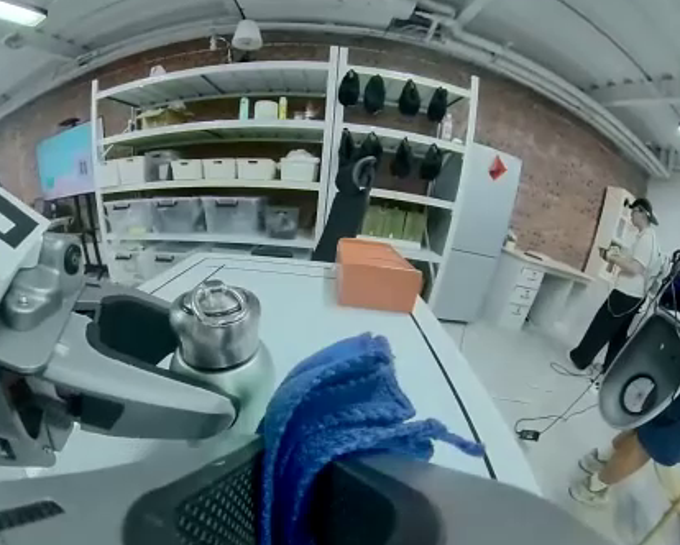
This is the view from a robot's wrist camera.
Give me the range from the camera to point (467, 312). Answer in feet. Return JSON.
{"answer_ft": 7.3}

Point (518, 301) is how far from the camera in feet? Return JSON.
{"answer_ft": 7.4}

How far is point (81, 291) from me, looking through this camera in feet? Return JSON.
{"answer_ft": 0.3}

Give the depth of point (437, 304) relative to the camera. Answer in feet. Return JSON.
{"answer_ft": 7.2}

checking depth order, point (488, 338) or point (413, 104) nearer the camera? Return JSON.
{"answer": "point (413, 104)"}

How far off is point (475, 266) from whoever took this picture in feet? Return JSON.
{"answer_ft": 6.9}

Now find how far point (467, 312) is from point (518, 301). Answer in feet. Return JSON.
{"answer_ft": 1.9}

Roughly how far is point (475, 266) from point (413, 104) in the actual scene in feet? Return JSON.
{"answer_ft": 4.5}

